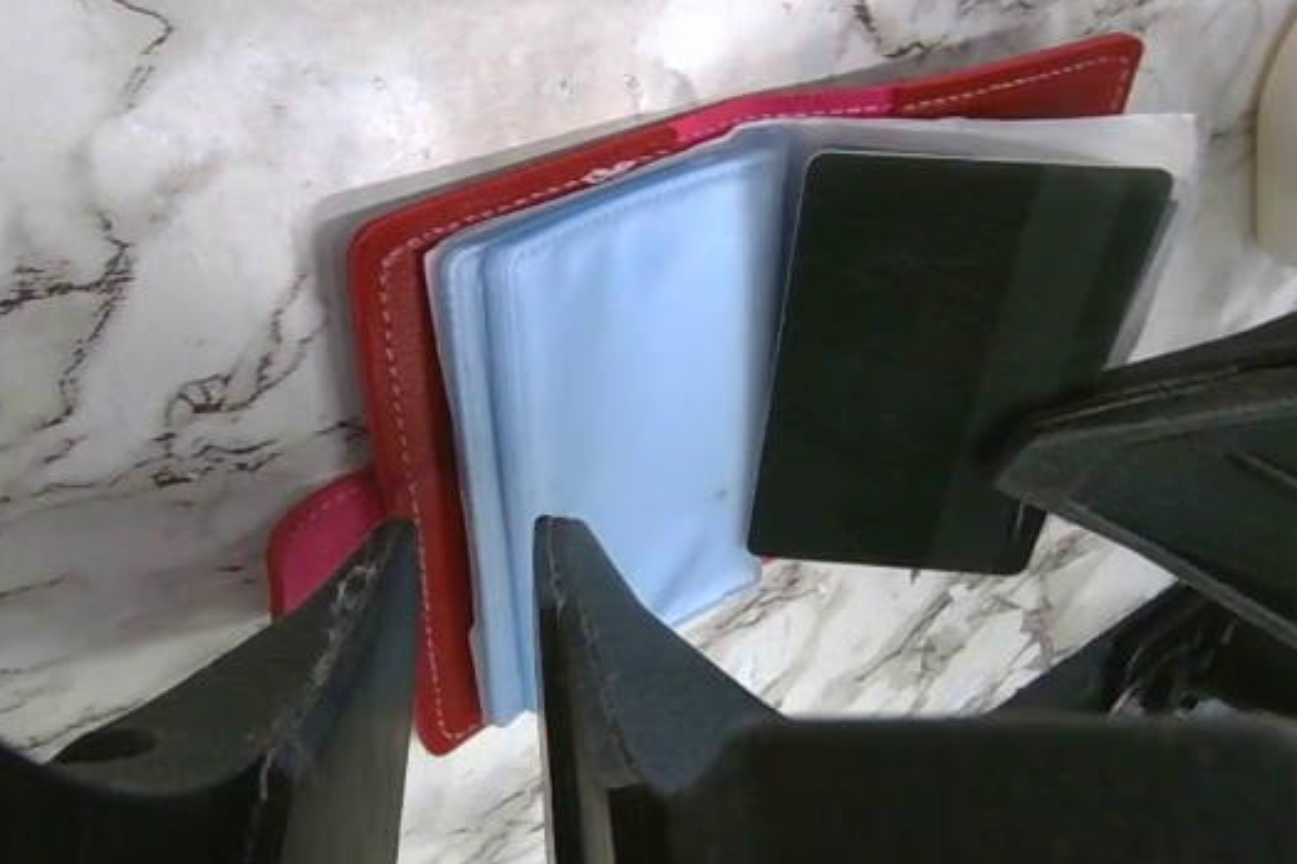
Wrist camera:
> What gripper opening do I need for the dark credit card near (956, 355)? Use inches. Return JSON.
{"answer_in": 2.1}
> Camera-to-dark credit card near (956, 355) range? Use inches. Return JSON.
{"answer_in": 7.2}
